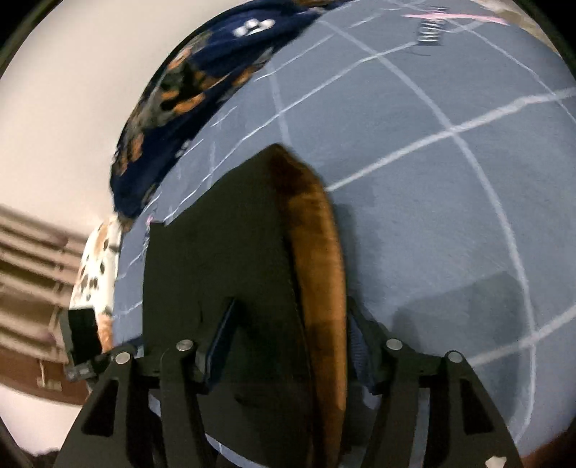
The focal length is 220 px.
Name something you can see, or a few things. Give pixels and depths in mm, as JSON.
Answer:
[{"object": "pants", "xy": [220, 252], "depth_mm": 153}, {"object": "dark blue patterned blanket", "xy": [202, 83], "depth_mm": 294}]

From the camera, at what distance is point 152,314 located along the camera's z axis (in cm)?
22.7

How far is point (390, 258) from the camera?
110mm

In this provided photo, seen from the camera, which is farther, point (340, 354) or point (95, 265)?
point (95, 265)

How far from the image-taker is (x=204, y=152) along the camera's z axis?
0.32 m

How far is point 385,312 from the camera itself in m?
0.10

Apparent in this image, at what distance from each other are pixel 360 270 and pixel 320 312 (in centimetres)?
3.3

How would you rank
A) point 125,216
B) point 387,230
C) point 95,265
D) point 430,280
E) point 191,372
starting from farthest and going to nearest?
1. point 95,265
2. point 125,216
3. point 387,230
4. point 430,280
5. point 191,372

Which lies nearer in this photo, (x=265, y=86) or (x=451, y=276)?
(x=451, y=276)

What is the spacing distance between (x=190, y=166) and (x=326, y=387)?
1.221 feet

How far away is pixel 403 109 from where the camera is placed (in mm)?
121

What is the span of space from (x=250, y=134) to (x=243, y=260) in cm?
17.3

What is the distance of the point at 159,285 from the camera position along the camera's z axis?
0.23 metres

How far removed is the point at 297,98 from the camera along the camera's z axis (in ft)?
0.66

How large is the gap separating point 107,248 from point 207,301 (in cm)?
80.1

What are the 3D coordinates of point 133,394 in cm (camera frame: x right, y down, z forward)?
(-5.2, 5.0, 4.8)

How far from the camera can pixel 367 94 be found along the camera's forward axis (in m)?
0.14

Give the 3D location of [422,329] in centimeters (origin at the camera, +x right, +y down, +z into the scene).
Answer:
(6.7, 4.1, 8.9)
